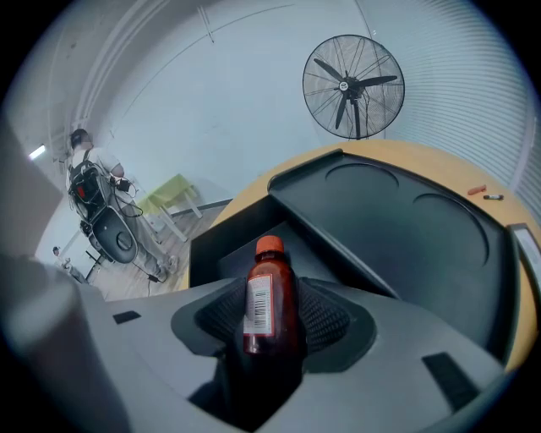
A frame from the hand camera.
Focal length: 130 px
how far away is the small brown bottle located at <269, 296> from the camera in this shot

Estimated at 79 millimetres.

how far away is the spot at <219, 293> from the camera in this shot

Estimated at 64 millimetres.

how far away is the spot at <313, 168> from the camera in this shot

Estimated at 172 millimetres.

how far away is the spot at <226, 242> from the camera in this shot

Estimated at 175 millimetres.

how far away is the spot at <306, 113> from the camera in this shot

Estimated at 1033 millimetres.

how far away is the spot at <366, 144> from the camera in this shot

Estimated at 410 millimetres.

